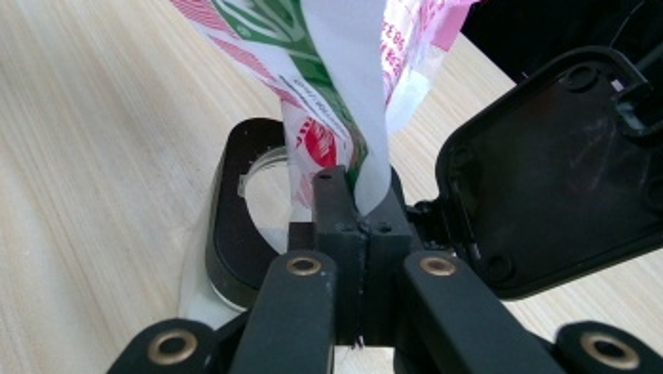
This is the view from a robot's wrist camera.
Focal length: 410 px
Q1. Tell me the distance from the viewpoint to point (2, 4). Give it in m. Number only.
A1. 0.244

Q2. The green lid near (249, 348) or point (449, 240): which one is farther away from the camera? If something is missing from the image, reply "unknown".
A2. unknown

Q3. From this vantage point, how far off is point (57, 166) (m)? Number only.
A3. 0.199

Q4. Do you see a matt black plastic lid anywhere? Yes or no?
A4. yes

